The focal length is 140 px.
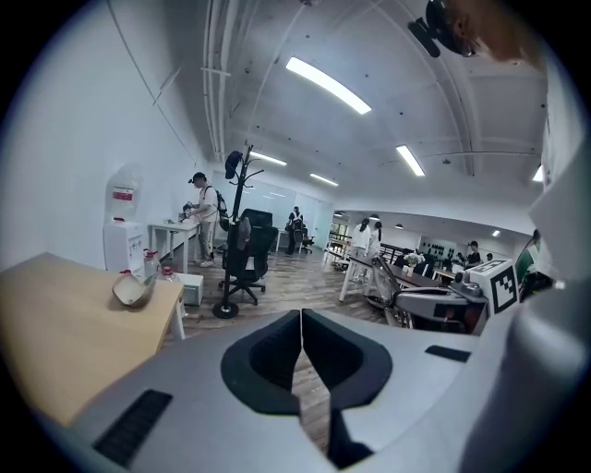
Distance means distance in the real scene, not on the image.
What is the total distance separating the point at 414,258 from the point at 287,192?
463.4 centimetres

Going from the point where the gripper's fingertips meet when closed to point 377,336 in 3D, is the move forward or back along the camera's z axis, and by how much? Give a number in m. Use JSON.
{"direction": "back", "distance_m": 0.047}

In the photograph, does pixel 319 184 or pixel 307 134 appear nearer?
pixel 307 134

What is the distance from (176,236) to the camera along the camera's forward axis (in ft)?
8.59

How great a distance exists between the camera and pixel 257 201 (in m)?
4.91

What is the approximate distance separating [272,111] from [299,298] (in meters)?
4.12

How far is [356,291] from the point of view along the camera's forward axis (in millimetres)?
2606

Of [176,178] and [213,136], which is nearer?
[176,178]

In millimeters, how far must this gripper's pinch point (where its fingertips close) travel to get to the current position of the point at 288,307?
1851

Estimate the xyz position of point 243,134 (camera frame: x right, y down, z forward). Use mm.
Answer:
(-1690, -3242, 3591)

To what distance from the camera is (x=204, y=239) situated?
229.4 cm

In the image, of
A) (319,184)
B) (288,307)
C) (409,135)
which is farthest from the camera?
(319,184)

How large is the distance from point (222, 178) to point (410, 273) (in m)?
5.67

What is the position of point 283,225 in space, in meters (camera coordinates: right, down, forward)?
(-0.569, -0.487, 5.366)

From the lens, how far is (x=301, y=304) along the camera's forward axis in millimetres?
1873

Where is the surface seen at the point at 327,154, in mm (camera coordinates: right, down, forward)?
(1003, -2838, 4259)

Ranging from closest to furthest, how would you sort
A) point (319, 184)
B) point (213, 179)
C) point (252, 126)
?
1. point (252, 126)
2. point (213, 179)
3. point (319, 184)

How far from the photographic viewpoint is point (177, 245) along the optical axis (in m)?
2.70

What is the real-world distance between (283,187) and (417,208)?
4.65 m

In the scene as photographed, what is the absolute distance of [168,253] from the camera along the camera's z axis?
2146 millimetres

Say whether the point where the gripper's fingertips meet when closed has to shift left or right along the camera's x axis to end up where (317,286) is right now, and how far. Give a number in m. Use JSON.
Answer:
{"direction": "right", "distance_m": 0.362}

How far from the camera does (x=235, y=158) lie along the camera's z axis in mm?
1177

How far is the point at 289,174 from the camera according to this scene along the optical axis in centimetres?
508.3

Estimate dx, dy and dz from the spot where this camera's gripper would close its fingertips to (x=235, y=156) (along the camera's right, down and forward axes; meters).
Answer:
(-0.607, -0.849, 1.067)

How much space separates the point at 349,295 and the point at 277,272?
1508 mm

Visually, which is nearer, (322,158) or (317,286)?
(317,286)

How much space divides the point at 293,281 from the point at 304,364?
169.1 cm
